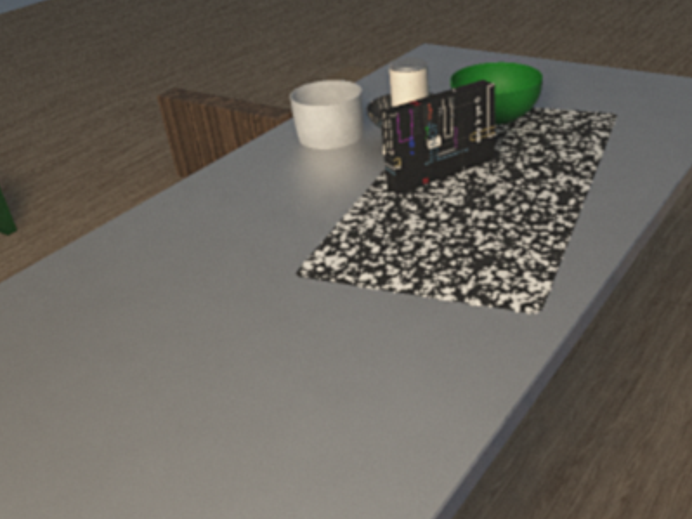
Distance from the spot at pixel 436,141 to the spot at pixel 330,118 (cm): 19.9 cm
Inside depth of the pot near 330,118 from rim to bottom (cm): 6.4 cm
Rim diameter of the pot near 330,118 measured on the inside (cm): 10.4 cm
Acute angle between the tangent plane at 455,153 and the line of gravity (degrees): 0 degrees
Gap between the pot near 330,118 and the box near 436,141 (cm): 15.9 cm
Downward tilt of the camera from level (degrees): 31 degrees
